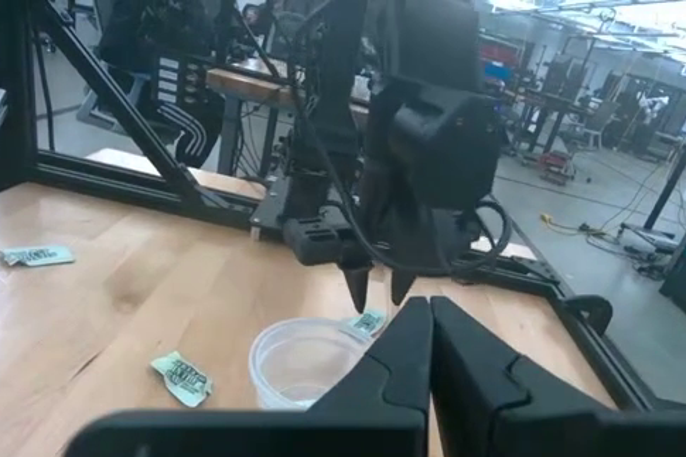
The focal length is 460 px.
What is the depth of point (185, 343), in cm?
39.2
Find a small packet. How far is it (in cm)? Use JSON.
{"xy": [190, 386], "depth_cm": 34.5}
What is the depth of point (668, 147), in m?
4.561
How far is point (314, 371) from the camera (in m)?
0.382
